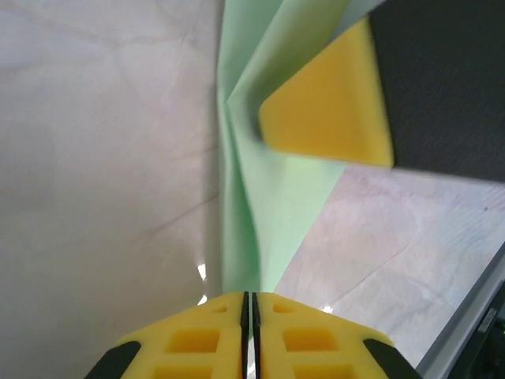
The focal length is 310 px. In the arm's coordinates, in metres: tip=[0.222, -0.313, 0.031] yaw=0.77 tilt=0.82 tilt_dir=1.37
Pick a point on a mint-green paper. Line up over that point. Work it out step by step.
Mint-green paper: at (274, 193)
Going straight down, the gripper lands at: (220, 294)
Gap right in the image: about 0.024 m
Gap up in the image: about 0.034 m
Image right, in the arm's axes = (cos(yaw), sin(yaw)) = (cos(0.77), sin(0.77)) = (0.718, 0.696)
Image up, in the arm's axes = (-sin(yaw), cos(yaw)) = (-0.696, 0.718)
Move = gap right * image right + gap up * image up = 0.024 * (0.718, 0.696) + 0.034 * (-0.696, 0.718) = (-0.006, 0.041) m
Target = tip + move = (0.222, -0.313) + (-0.006, 0.041) = (0.216, -0.272) m
Length of the move = sqrt((-0.006)^2 + 0.041^2) = 0.041 m
Lined up before moving (within 0.02 m)? 0.041 >= 0.02, so no
